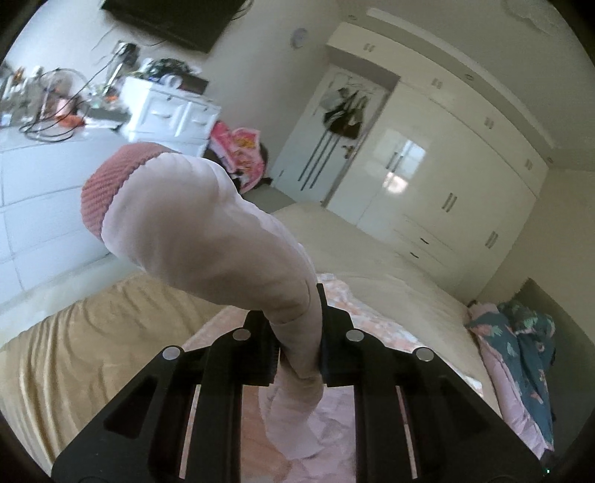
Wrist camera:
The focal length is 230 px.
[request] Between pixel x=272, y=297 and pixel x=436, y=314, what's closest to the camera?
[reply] pixel x=272, y=297
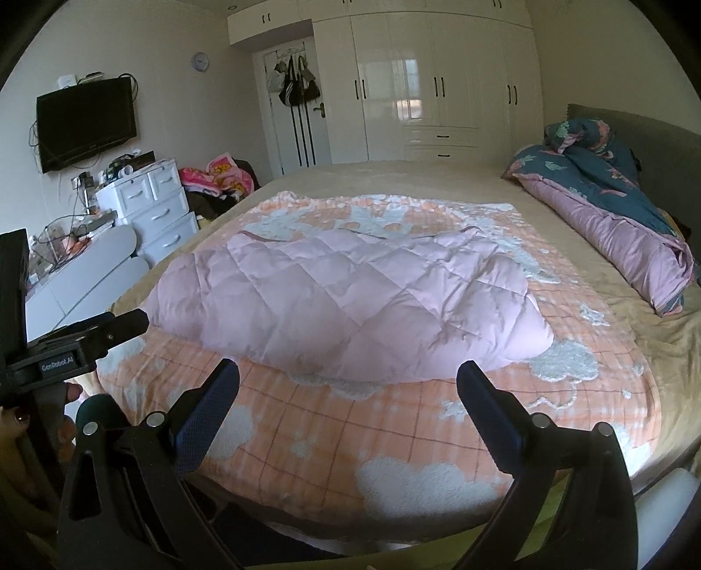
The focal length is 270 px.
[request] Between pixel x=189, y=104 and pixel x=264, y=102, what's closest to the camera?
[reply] pixel x=189, y=104
